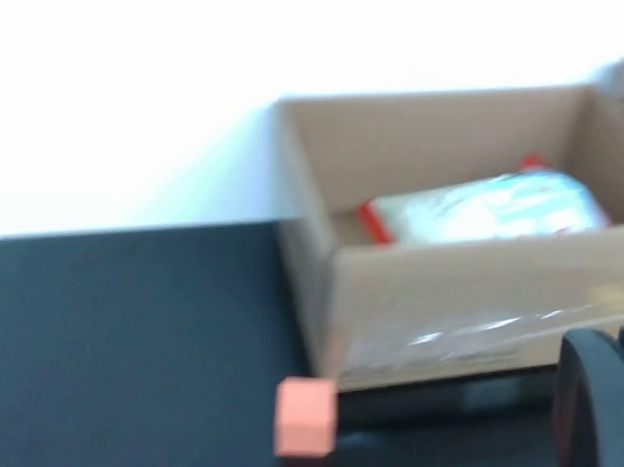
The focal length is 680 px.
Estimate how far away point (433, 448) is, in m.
0.50
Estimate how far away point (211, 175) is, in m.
0.67
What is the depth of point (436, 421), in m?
0.52
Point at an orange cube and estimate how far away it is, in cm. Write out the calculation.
Pixel: (307, 411)
Edge pixels: (275, 416), (337, 419)
Apparent span = √((337 - 275)² + (419 - 416)²) = 62 px
True span ≈ 4.2 cm
Distance = focal length · true span / apparent span = 680 · 4.2 / 62 = 46.1 cm
